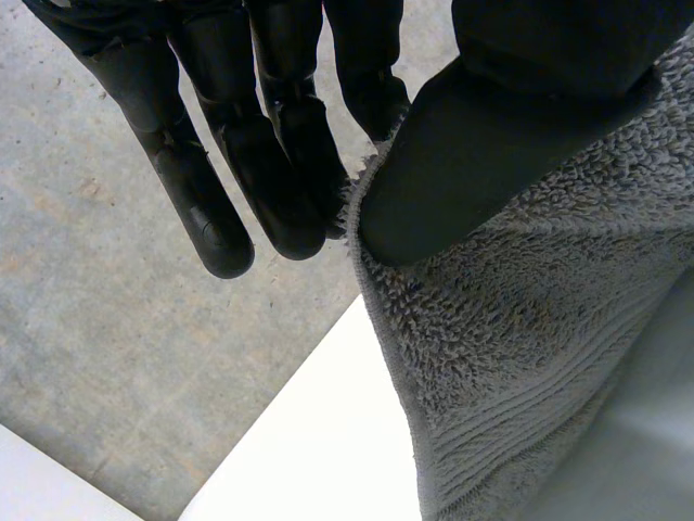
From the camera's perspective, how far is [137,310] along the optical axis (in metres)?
0.63

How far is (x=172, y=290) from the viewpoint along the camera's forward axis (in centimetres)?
64.3

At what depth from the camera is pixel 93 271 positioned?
0.62 metres

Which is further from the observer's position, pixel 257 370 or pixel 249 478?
pixel 257 370

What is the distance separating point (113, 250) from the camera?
0.62 m

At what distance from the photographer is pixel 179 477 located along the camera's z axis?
2.116 ft

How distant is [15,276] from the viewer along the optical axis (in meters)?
0.59

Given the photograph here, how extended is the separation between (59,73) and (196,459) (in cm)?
60.6

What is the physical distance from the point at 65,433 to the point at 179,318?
0.736ft

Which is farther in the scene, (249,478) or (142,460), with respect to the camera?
(142,460)

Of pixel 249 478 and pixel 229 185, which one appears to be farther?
pixel 229 185

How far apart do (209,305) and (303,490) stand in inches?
13.56

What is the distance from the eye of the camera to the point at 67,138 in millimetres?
609

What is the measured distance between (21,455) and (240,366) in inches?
11.92

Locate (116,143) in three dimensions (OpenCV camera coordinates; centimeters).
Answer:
(-34.2, -17.8, 62.5)

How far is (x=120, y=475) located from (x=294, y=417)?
30.6 centimetres

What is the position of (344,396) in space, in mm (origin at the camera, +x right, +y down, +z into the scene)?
(-4, 145, 466)

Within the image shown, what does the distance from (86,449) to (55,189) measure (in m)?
0.38

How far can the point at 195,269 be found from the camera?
25.62 inches

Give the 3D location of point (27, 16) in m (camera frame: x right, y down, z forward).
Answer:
(-0.453, -0.350, 0.599)

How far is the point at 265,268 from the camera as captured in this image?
67.6 cm
